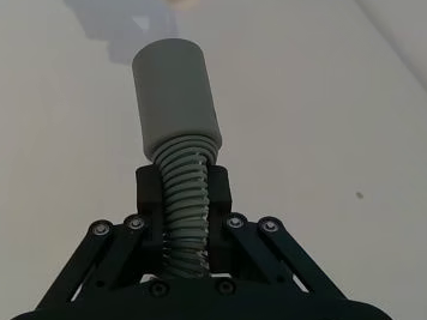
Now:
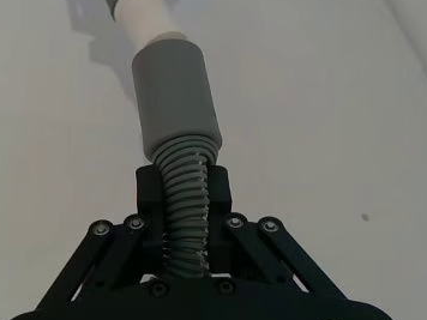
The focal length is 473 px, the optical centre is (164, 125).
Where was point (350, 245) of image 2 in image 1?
[353, 227]
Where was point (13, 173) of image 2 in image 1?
[19, 183]
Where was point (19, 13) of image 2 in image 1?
[12, 39]
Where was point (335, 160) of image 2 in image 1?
[328, 149]
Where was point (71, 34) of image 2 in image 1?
[62, 54]
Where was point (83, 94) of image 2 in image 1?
[79, 106]
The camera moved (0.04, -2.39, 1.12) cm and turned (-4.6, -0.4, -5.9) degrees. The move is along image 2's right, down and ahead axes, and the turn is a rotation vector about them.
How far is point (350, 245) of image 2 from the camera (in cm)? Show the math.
In image 1: (353, 227)
Lens distortion: small
Corrected for the turn = (353, 227) rotated by (4.6, 0.4, 5.9) degrees = (344, 207)
Shift in y = 207 - 245 = -38 px
Pixels from centre = 207 - 125 = 82 px
Depth = (focal length * move down - pixels from centre * move ahead) / shift = (473 * (-2.39) - 82 * 1.12) / (-38) = (-1130.47 - 91.84) / (-38) = -1222.31 / (-38) = 32.2 cm
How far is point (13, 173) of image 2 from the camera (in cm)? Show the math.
In image 1: (19, 183)
Lens distortion: small
Corrected for the turn = (19, 183) rotated by (4.6, 0.4, 5.9) degrees = (20, 130)
Shift in y = 130 - 173 = -43 px
Pixels from centre = 130 - 125 = 5 px
Depth = (focal length * move down - pixels from centre * move ahead) / shift = (473 * (-2.39) - 5 * 1.12) / (-43) = (-1130.47 - 5.6) / (-43) = -1136.07 / (-43) = 26.4 cm
